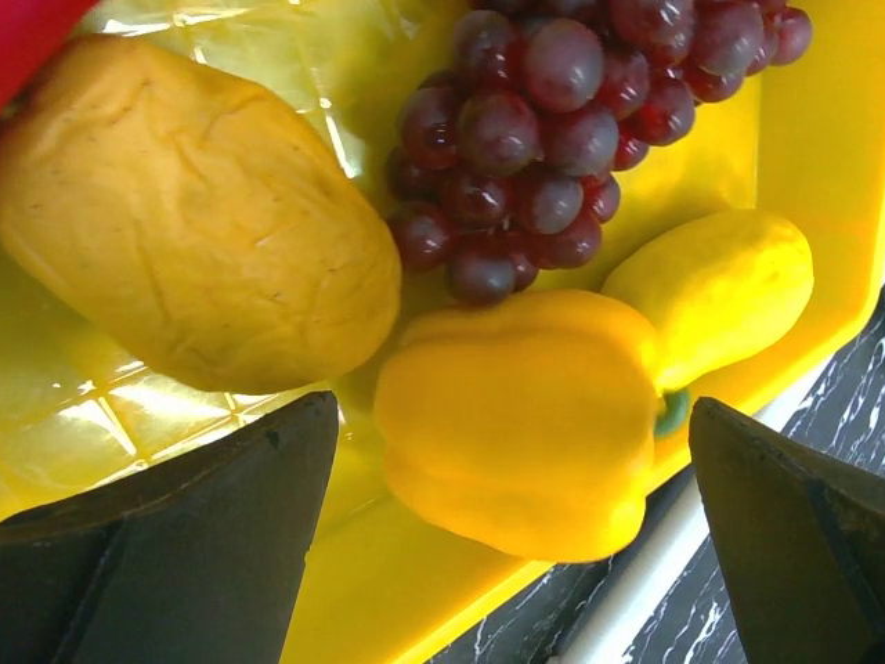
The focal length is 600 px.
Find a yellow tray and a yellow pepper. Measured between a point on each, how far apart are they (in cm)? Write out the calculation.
Yellow tray: pixel (64, 415), depth ≈ 15.4 cm
Yellow pepper: pixel (516, 408), depth ≈ 15.5 cm
Difference in the image plane ≈ 11.8 cm
Depth difference = 15.5 - 15.4 = 0.1 cm
Distance = √(difference in the image plane² + depth difference²) = √(11.8² + 0.1²) = 11.8 cm
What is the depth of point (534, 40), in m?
0.140
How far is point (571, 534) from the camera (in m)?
0.159
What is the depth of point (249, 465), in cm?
10.2
